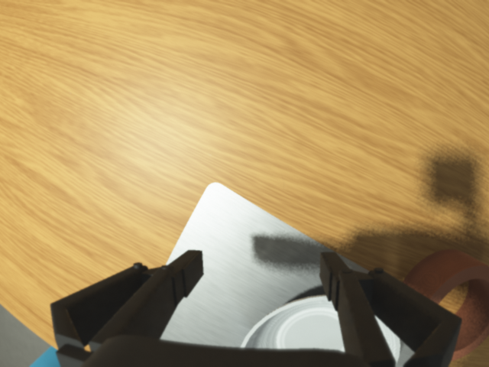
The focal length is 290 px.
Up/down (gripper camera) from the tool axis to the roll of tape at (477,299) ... down
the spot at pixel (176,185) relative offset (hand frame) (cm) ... left: 7, then up: 4, then forward: 7
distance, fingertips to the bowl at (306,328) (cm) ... 12
